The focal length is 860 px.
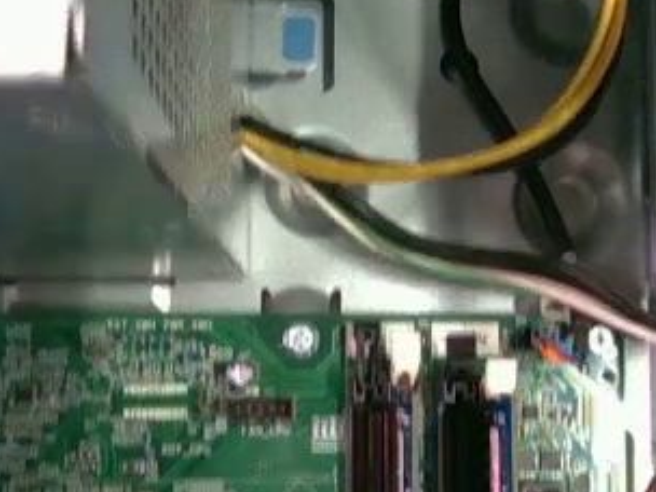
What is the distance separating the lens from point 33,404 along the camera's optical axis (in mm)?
202

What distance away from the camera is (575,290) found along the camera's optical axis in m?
0.199

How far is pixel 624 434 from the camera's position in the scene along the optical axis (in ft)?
0.688

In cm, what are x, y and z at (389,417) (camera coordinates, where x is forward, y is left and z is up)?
(19.7, -1.4, -4.0)

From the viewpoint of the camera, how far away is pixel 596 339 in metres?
0.204

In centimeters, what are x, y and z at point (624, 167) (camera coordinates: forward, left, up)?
(22.2, -7.7, 2.0)

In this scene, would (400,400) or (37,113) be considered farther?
(400,400)

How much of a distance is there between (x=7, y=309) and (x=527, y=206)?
13.1cm

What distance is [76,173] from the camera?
10.0 cm

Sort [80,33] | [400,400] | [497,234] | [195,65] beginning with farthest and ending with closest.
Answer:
[497,234], [400,400], [195,65], [80,33]

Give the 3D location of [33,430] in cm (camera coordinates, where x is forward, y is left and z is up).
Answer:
(20.1, 6.9, -4.4)

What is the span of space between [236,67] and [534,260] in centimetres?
8.2

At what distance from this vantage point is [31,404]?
0.662ft

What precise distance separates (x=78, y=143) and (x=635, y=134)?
6.85 inches

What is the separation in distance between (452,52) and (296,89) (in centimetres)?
4.1

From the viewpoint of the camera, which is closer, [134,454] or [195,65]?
[195,65]

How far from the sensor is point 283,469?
0.656 ft

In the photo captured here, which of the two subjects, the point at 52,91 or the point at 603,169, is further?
the point at 603,169

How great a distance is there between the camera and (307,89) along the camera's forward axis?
225 mm

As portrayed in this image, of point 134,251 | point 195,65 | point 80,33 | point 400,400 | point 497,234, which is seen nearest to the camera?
point 80,33

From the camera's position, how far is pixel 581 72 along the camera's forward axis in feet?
0.526

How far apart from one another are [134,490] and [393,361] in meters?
0.068

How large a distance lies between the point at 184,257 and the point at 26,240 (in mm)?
33
